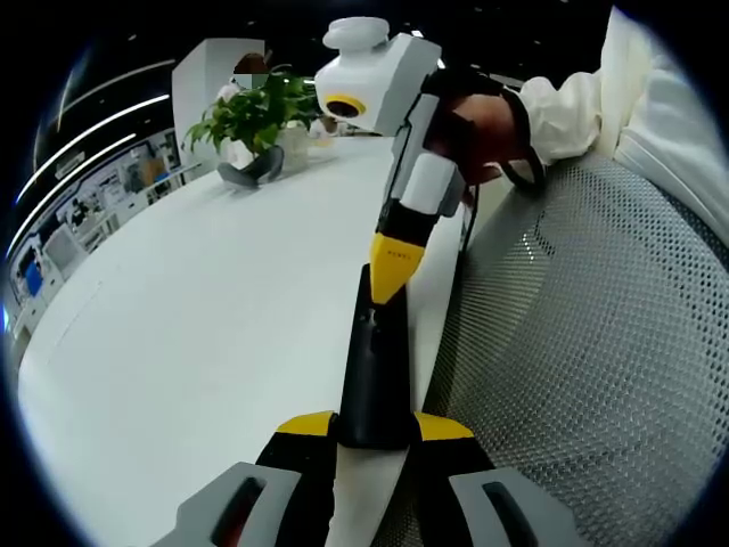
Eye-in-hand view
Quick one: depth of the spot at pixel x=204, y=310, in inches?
7.2 inches.
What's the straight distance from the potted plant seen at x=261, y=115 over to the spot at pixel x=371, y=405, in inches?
25.0 inches.
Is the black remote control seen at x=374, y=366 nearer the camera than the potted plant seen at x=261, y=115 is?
Yes.
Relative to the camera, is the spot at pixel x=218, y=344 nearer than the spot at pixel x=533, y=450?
No.
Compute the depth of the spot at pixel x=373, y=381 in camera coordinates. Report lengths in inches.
4.9 inches.
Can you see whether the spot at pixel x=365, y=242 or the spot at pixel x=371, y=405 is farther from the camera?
The spot at pixel x=365, y=242.
